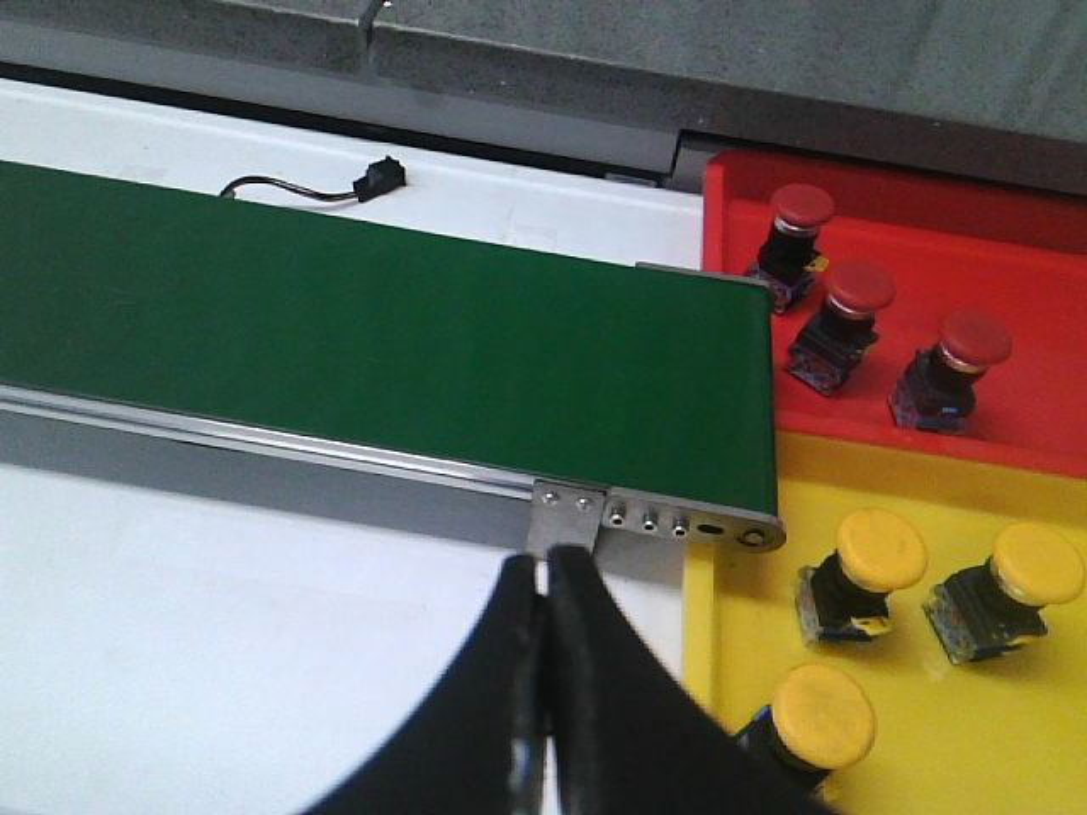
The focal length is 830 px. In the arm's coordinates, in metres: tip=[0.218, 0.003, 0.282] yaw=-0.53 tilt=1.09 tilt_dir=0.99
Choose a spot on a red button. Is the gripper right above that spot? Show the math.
Red button: pixel (802, 204)
Spot straight below the gripper: below the picture
Gap right in the picture ≈ 0.169 m
Gap up in the picture ≈ 0.360 m
Picture right, in the arm's axes = (cos(yaw), sin(yaw)) = (cos(-0.53), sin(-0.53)) = (0.863, -0.506)
Picture up, in the arm's axes = (-sin(yaw), cos(yaw)) = (0.506, 0.863)
Move = gap right × picture right + gap up × picture up = 0.169 × (0.863, -0.506) + 0.360 × (0.506, 0.863) = (0.328, 0.225) m
New position = tip + move = (0.218, 0.003) + (0.328, 0.225) = (0.546, 0.228) m
Length of the move = √(0.328² + 0.225²) = 0.398 m
Lined up (within 0.02 m)? 0.398 ≥ 0.02, so no
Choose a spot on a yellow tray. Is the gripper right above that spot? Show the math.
Yellow tray: pixel (982, 737)
Spot straight below the gripper: below the picture
Gap right in the picture ≈ 0.218 m
Gap up in the picture ≈ 0.081 m
Picture right, in the arm's axes = (cos(yaw), sin(yaw)) = (cos(-0.53), sin(-0.53)) = (0.863, -0.506)
Picture up, in the arm's axes = (-sin(yaw), cos(yaw)) = (0.506, 0.863)
Move = gap right × picture right + gap up × picture up = 0.218 × (0.863, -0.506) + 0.081 × (0.506, 0.863) = (0.229, -0.040) m
New position = tip + move = (0.218, 0.003) + (0.229, -0.040) = (0.447, -0.037) m
Length of the move = √(0.229² + (-0.040)²) = 0.232 m
Lined up (within 0.02 m)? 0.232 ≥ 0.02, so no
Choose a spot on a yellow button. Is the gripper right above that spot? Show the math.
Yellow button: pixel (824, 717)
Spot straight below the gripper: below the picture
Gap right in the picture ≈ 0.115 m
Gap up in the picture ≈ 0.061 m
Picture right, in the arm's axes = (cos(yaw), sin(yaw)) = (cos(-0.53), sin(-0.53)) = (0.863, -0.506)
Picture up, in the arm's axes = (-sin(yaw), cos(yaw)) = (0.506, 0.863)
Move = gap right × picture right + gap up × picture up = 0.115 × (0.863, -0.506) + 0.061 × (0.506, 0.863) = (0.130, -0.006) m
New position = tip + move = (0.218, 0.003) + (0.130, -0.006) = (0.348, -0.003) m
Length of the move = √(0.130² + (-0.006)²) = 0.130 m
Lined up (within 0.02 m)? 0.130 ≥ 0.02, so no
